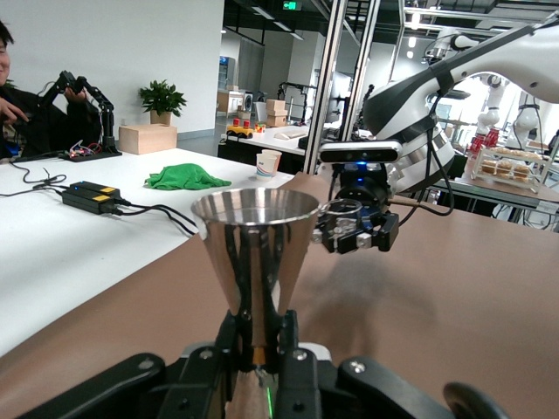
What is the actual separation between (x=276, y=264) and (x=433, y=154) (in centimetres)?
47.2

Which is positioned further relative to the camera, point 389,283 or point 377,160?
point 389,283

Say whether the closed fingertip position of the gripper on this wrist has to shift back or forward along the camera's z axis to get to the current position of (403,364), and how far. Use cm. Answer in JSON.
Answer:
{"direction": "forward", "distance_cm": 26.3}

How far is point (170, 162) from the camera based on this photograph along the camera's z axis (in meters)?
1.229

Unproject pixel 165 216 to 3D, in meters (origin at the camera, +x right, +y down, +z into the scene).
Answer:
(-0.268, 0.007, 0.776)

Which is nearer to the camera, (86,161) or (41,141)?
(86,161)

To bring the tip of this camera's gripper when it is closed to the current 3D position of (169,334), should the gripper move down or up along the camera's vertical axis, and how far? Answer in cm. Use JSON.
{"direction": "down", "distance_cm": 8.8}

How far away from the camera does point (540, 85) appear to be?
50.8cm

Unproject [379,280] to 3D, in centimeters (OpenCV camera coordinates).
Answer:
(18.0, 12.5, 62.4)

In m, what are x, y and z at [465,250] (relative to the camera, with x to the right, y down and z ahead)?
(0.455, 0.092, 0.832)

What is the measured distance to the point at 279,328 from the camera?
0.128 m

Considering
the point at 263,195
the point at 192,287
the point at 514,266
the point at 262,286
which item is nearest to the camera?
the point at 262,286

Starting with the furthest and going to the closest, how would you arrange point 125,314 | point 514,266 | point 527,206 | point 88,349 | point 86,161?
point 527,206, point 86,161, point 514,266, point 125,314, point 88,349

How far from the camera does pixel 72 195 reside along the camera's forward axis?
0.744 m

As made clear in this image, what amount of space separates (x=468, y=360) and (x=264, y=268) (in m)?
0.467

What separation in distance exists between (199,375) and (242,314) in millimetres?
25

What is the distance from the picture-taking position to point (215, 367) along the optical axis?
0.112 m

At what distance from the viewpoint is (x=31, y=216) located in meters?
0.679

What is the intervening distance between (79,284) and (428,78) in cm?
61.5

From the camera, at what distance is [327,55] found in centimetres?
119.6

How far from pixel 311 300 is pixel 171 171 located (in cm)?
65.0

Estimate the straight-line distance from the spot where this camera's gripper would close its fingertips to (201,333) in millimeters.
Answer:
292

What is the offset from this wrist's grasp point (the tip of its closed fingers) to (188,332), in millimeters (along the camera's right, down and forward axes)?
(-108, 88, 260)

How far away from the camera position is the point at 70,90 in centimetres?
109.0

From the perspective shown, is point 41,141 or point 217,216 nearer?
point 217,216

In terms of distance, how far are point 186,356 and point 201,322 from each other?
1.119 ft

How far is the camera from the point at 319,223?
0.442 m
